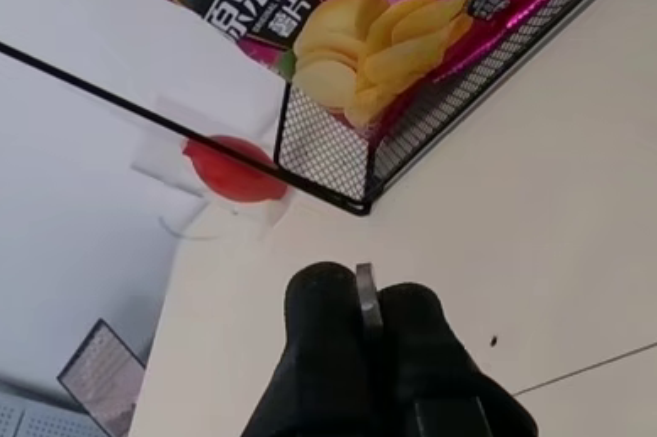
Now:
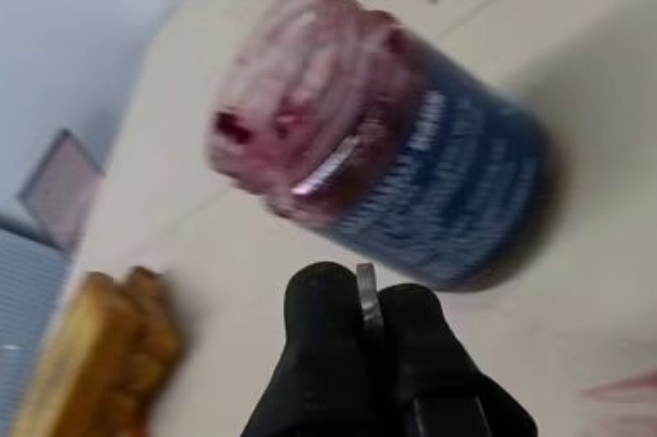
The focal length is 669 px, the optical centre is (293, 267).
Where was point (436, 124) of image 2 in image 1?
out of view
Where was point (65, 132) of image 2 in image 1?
[100, 321]
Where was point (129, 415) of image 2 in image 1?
out of view
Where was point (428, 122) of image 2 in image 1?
out of view
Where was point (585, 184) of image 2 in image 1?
out of view
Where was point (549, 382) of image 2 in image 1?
out of view
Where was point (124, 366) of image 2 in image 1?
out of view
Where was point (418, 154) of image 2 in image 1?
out of view
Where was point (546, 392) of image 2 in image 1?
out of view
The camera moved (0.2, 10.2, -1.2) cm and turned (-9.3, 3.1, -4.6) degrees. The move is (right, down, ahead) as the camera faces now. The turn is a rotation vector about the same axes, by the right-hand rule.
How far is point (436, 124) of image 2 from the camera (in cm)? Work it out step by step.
In image 1: out of view, so can't triangulate
Depth by eye ≈ 15.6 cm
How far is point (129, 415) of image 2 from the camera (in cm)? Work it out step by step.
In image 1: out of view, so can't triangulate
Depth by eye ≈ 35.8 cm
